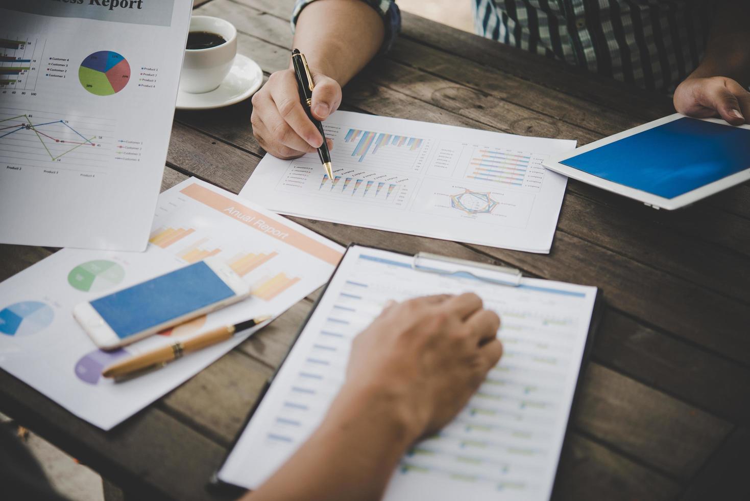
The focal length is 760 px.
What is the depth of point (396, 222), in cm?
65.5
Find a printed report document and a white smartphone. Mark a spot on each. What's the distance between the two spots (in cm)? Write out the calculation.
Printed report document: pixel (422, 181), depth: about 69.8 cm
White smartphone: pixel (160, 302), depth: about 56.2 cm
Difference in the image plane: about 22.8 cm
Depth difference = 69.8 - 56.2 = 13.6 cm
Total distance = sqrt(difference in the image plane^2 + depth difference^2) = sqrt(22.8^2 + 13.6^2) = 26.5 cm
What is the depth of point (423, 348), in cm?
50.8
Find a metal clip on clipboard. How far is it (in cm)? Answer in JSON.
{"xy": [465, 273], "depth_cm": 59.1}
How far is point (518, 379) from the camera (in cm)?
52.4
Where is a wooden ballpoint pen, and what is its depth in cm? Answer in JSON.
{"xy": [179, 349], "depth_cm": 53.3}
